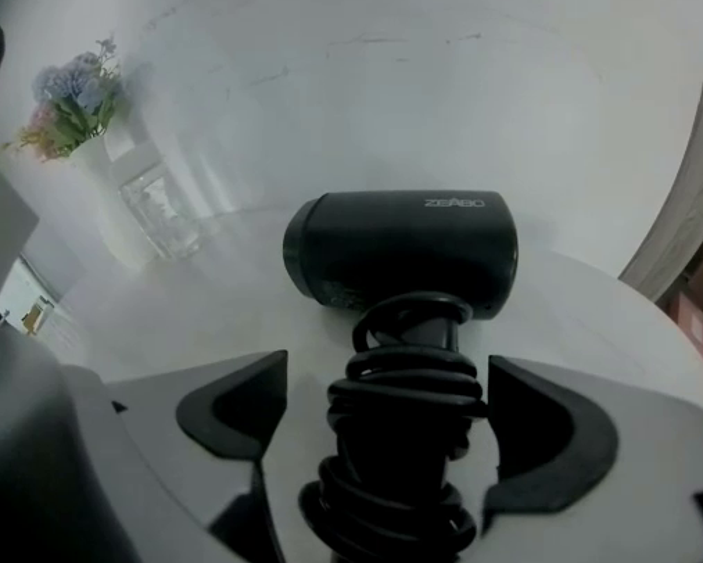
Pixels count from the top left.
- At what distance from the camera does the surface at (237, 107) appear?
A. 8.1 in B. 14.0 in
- A
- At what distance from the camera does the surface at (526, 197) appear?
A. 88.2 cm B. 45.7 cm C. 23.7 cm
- C
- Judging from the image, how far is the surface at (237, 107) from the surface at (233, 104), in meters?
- 0.008 m
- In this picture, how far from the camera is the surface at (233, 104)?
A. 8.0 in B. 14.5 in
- A
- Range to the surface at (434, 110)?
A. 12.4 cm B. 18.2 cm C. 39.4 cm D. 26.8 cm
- B
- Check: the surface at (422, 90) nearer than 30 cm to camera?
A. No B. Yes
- B
